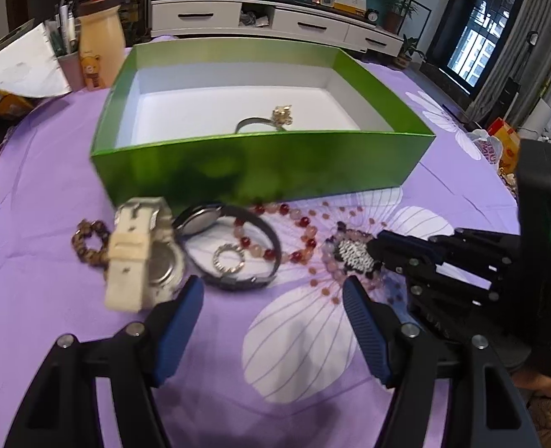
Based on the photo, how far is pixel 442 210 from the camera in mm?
255

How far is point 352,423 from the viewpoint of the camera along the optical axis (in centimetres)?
12.6

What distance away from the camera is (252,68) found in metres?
0.290

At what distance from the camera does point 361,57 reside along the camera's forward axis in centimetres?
178.2

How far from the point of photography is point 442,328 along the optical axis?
0.105 metres

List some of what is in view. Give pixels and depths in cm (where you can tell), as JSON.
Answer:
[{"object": "TV cabinet", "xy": [272, 22], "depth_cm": 139.1}, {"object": "brown bead bracelet", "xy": [88, 240]}, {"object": "cream watch", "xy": [138, 256], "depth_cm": 10.7}, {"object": "small sparkly ring", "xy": [228, 259]}, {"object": "silver bangle", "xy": [249, 124]}, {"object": "cream bottle", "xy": [98, 47], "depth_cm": 21.9}]

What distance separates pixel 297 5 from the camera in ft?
4.278

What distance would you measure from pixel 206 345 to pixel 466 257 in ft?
0.616

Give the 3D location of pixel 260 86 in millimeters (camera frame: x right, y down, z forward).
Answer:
(-20, -188, 317)

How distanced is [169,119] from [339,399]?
0.297 metres

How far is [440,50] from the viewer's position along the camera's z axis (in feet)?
6.414

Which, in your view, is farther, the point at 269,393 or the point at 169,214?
the point at 169,214

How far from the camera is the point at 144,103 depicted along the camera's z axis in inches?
10.11

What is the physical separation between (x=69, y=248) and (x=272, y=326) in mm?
163

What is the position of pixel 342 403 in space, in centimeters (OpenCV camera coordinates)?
(4.3, 11.7, 13.3)

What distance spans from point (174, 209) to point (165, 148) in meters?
0.058

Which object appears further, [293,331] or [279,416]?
[293,331]

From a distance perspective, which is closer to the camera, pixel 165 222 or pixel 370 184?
pixel 165 222
